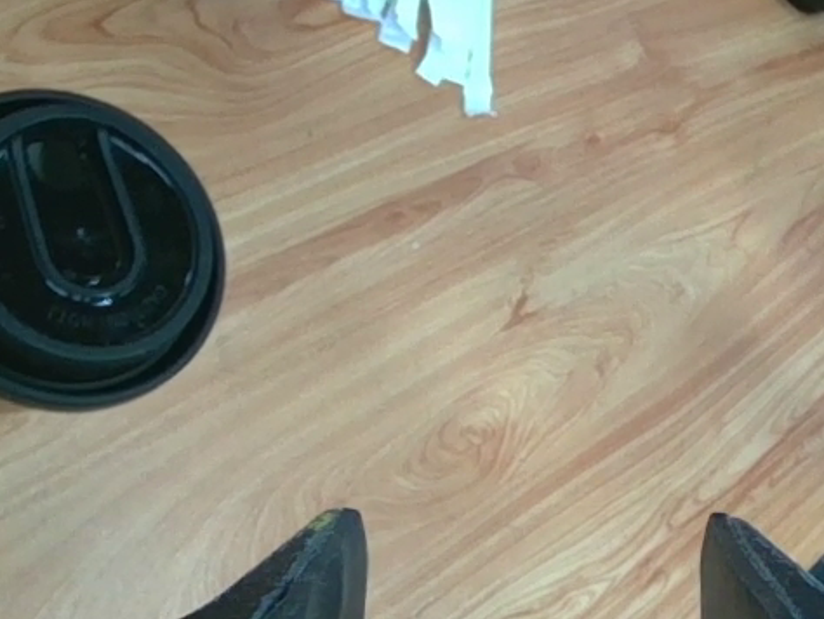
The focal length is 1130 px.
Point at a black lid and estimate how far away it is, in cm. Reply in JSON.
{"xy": [54, 230], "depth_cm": 29.6}
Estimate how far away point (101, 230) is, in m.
0.304
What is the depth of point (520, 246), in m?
0.534
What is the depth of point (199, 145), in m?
0.439
